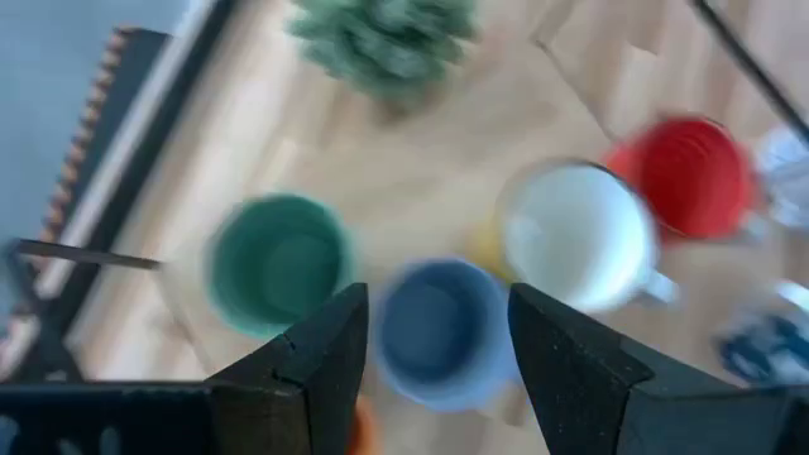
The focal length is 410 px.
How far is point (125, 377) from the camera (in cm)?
34.8
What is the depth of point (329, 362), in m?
0.067
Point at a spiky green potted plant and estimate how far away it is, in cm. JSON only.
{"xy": [383, 44], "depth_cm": 30.7}
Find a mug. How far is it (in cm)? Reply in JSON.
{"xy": [282, 254], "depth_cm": 32.8}
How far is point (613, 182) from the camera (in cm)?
24.7
